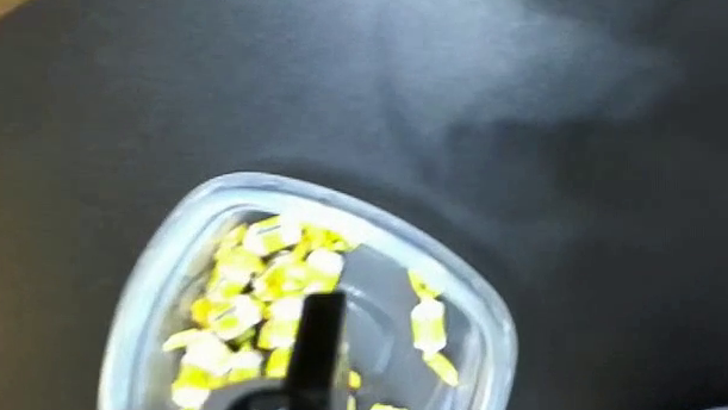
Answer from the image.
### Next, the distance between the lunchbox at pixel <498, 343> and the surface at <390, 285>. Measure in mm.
About 62 millimeters.

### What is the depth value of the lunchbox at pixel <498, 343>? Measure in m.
About 0.418 meters.

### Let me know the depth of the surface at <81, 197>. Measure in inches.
About 18.7 inches.

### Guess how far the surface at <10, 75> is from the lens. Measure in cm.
About 47.2 centimeters.

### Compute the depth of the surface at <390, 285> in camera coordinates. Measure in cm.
About 44.0 centimeters.

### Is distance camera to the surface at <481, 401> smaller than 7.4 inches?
No.

